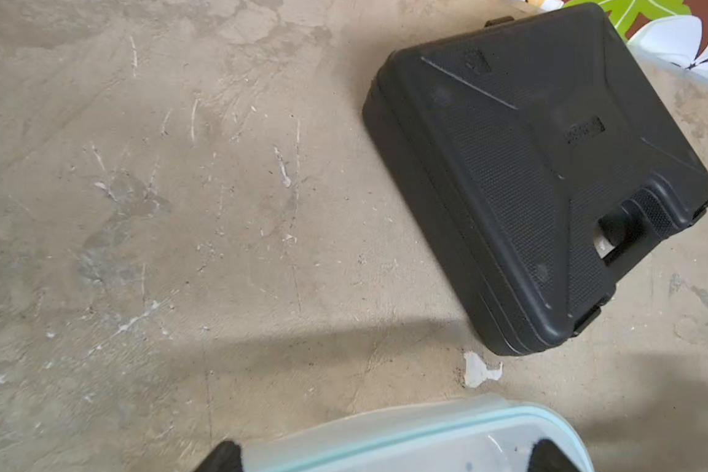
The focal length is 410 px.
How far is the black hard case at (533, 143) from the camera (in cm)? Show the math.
Actual size ≈ 17.7 cm
Edges: (472, 32), (613, 290)
Size in the image = sqrt((613 - 472)^2 + (290 - 32)^2) = 294 px
Distance = focal length * actual size / size in the image = 410 * 17.7 / 294 = 24.7 cm
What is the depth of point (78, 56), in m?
0.234
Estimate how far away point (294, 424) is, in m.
0.216
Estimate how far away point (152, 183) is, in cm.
22.8
